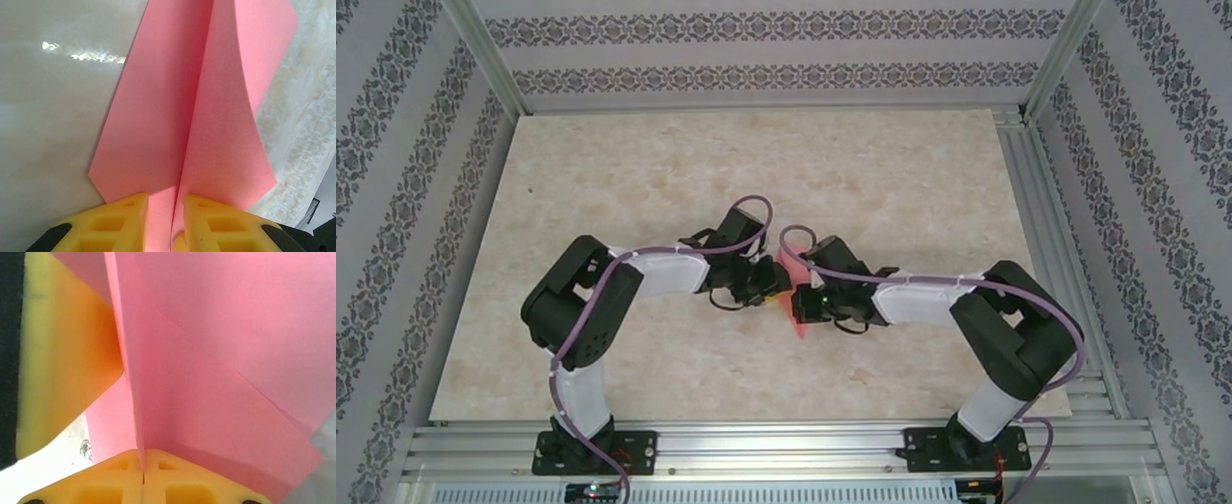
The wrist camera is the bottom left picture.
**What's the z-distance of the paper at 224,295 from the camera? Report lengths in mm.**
~85 millimeters.

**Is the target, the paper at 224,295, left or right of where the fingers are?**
Right.

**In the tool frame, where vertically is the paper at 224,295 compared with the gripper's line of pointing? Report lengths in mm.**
48 millimeters up.

